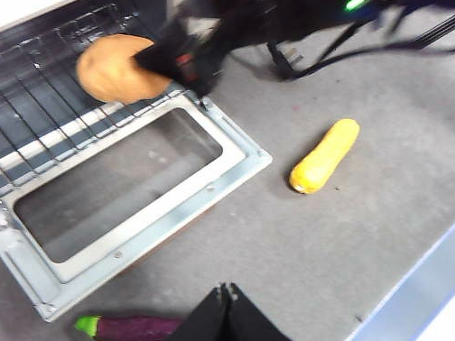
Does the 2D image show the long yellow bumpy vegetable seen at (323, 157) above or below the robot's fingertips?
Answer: Above.
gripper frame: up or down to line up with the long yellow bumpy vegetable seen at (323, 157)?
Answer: Down.
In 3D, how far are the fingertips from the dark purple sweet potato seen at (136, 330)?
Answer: ~28.5 centimeters.
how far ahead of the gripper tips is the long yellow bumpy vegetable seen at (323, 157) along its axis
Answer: ~38.6 centimeters.
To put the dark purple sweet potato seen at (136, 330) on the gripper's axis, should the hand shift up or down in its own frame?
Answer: Down.
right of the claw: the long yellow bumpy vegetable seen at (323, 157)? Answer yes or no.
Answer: Yes.
